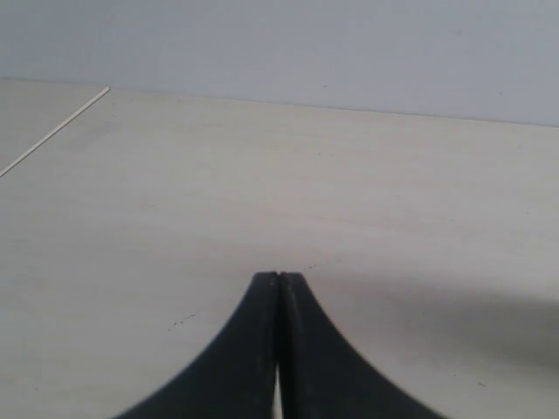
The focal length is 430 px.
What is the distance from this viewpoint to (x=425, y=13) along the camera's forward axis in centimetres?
57.6

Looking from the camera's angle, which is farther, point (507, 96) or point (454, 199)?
point (507, 96)

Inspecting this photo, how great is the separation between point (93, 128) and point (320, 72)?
330 millimetres

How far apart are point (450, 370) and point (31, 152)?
1.658 feet

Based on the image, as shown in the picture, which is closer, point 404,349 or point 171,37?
point 404,349

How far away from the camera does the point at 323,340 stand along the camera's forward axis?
0.082 m

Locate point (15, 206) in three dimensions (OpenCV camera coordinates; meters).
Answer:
(-0.265, 0.017, 0.438)

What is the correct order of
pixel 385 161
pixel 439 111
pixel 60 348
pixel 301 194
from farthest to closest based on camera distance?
pixel 439 111 → pixel 385 161 → pixel 301 194 → pixel 60 348

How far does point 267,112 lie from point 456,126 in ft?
0.911

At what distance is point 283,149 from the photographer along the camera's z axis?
555 mm

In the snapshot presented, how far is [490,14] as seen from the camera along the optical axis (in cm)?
56.6

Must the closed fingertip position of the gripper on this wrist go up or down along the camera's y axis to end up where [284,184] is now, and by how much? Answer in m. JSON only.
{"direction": "up", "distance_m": 0.038}

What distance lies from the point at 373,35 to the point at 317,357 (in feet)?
1.941

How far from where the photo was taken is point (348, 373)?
0.071 metres

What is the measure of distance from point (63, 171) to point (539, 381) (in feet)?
1.614

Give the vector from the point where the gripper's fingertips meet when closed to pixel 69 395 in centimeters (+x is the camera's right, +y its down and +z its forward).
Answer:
(-13.6, 10.1, 16.0)

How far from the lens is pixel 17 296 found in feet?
1.128

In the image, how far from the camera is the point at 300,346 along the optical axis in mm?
80

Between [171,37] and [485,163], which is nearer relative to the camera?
[485,163]

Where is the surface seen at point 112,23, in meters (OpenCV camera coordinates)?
(-0.242, -0.245, 0.636)

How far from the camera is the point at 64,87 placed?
2.291 ft

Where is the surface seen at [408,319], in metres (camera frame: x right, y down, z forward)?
(0.102, 0.101, 0.337)

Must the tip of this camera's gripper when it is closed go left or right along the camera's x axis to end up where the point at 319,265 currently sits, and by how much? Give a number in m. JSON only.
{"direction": "right", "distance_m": 0.035}

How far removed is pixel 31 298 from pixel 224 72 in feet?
1.405

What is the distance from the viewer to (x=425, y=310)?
346 mm

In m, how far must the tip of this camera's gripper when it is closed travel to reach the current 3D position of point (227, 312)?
0.231

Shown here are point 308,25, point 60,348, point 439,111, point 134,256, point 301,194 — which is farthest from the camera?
point 439,111
